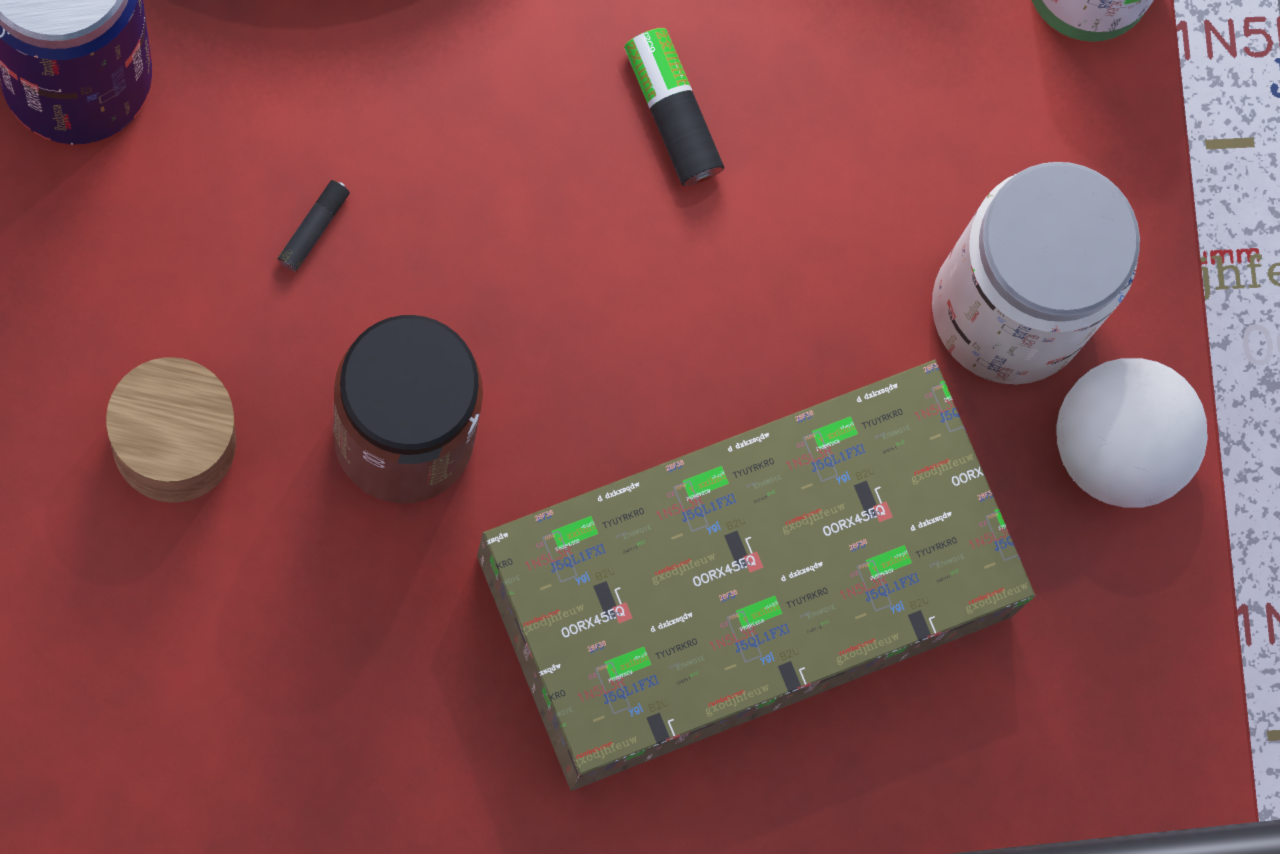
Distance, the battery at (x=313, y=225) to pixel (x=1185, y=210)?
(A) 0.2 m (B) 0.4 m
B
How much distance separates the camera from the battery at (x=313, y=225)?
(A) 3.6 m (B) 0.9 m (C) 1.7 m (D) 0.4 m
C
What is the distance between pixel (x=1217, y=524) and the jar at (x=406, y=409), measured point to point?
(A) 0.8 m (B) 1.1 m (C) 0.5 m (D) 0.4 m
D
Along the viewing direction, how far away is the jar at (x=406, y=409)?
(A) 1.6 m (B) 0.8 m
A
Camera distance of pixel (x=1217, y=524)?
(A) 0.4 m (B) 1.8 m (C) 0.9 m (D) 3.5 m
B
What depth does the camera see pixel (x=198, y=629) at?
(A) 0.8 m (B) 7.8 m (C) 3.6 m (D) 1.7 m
D
